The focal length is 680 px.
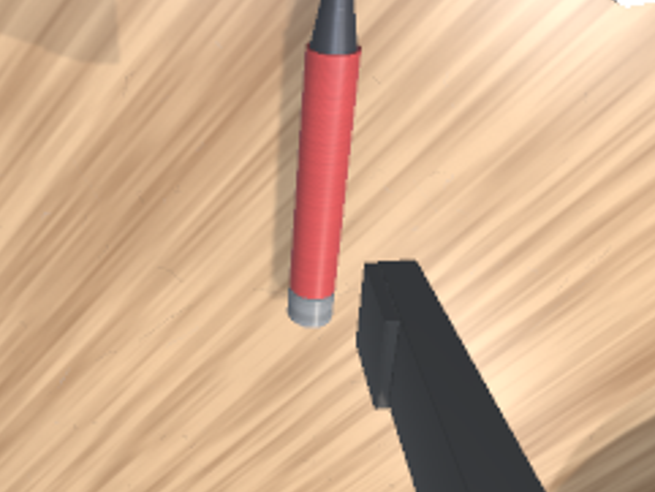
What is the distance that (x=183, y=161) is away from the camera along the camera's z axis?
211mm

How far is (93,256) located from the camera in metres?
0.23

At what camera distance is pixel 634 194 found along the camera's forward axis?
9.47 inches

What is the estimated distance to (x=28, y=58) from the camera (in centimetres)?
18.4

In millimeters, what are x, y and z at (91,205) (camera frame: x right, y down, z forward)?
(-78, -13, 215)

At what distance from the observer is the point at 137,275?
9.19 inches

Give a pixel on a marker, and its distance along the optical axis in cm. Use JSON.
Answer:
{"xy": [324, 142], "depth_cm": 19.7}

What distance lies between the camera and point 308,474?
11.90 inches

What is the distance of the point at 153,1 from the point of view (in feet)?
0.59

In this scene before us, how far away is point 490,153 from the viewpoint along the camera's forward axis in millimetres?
224
